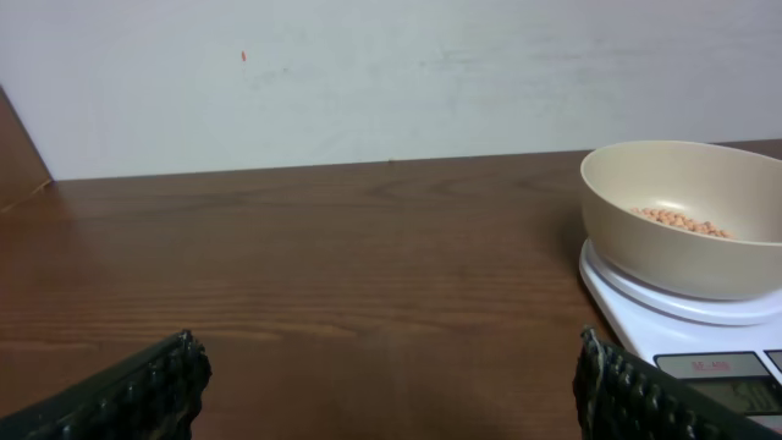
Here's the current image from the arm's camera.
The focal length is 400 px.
depth from camera for the bowl at column 704, row 181
Answer in centimeters. Leave out the unit.
Answer: 35.2
Shift the hand to face the display at column 748, row 396: how much over and up or down in centimeters? Leave out the unit. Count left and up as positive.
Answer: -21.0, -12.4
How far to the side of the end effector does the scale at column 710, row 341 lie in centimeters? Leave out the unit. Count left as positive.
Answer: -21.1
